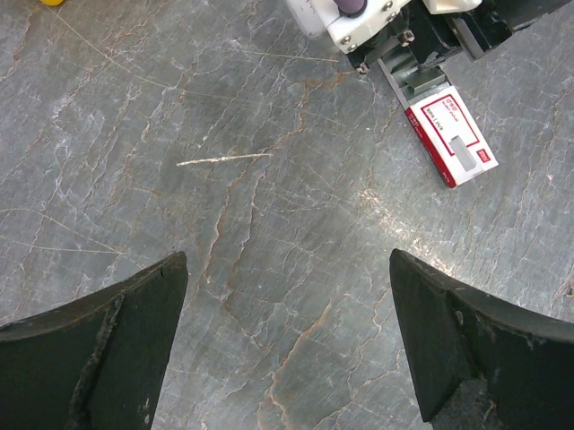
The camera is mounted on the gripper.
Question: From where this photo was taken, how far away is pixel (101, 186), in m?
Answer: 0.252

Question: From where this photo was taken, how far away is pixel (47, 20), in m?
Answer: 0.257

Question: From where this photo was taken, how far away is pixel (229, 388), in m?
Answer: 0.248

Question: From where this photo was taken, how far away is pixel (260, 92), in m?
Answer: 0.264

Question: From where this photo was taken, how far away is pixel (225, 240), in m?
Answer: 0.255

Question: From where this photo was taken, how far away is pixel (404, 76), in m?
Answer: 0.265

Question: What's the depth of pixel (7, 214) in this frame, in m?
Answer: 0.247

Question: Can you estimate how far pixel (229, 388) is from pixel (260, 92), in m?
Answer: 0.217

